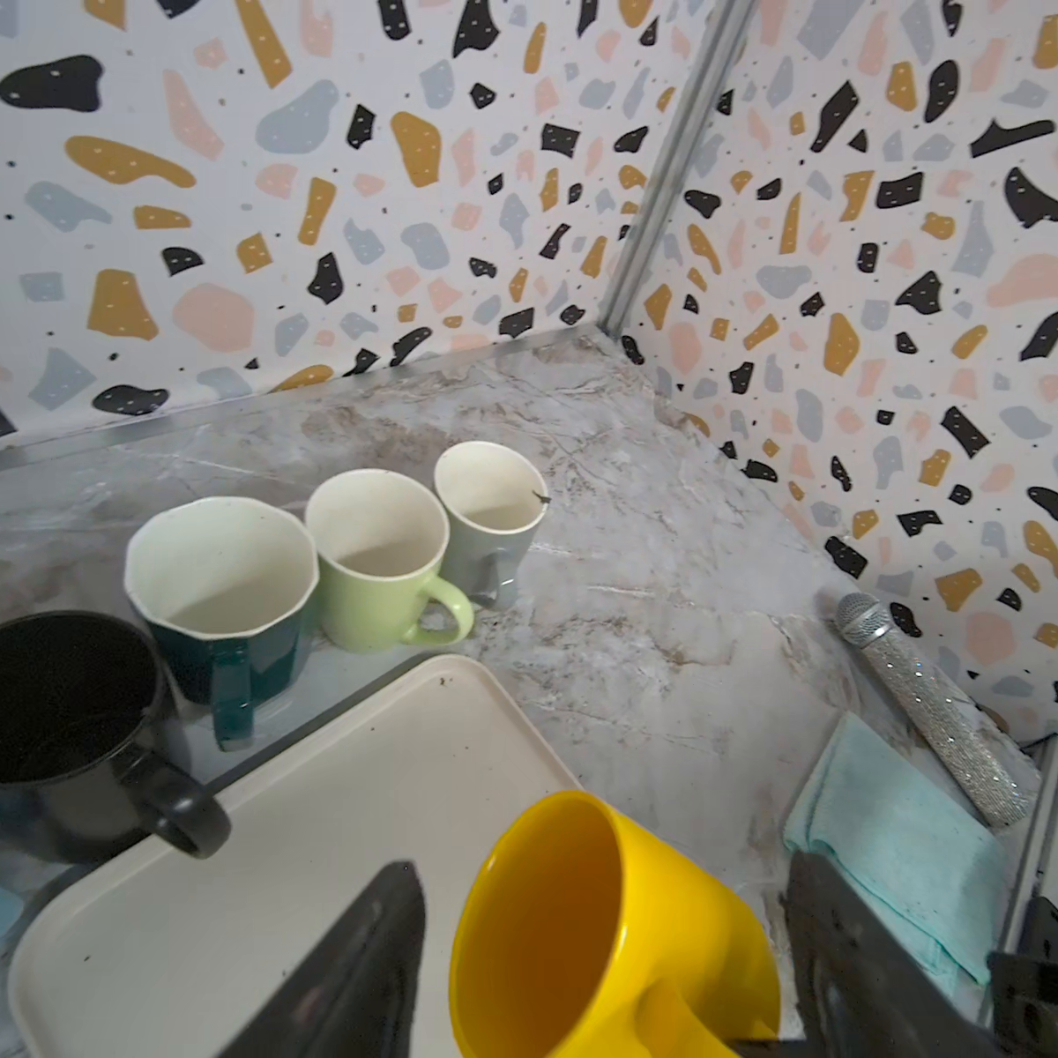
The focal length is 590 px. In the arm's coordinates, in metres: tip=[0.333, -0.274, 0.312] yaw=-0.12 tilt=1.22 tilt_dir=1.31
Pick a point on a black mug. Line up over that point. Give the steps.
Black mug: at (47, 721)
Spot straight below the gripper: (448, 1018)
Error right in the picture ≈ -0.202 m
Error up in the picture ≈ 0.122 m
Picture right, in the arm's axes = (cos(yaw), sin(yaw)) = (cos(-0.12), sin(-0.12)) = (0.993, -0.120)
Picture up, in the arm's axes = (-sin(yaw), cos(yaw)) = (0.120, 0.993)
Move = error right × picture right + error up × picture up = -0.202 × (0.993, -0.120) + 0.122 × (0.120, 0.993) = (-0.186, 0.145) m
Goal = tip + move = (0.333, -0.274) + (-0.186, 0.145) = (0.147, -0.129) m
Distance to move = √((-0.186)² + 0.145²) = 0.236 m
Already lined up (within 0.02 m)? 0.236 ≥ 0.02, so no
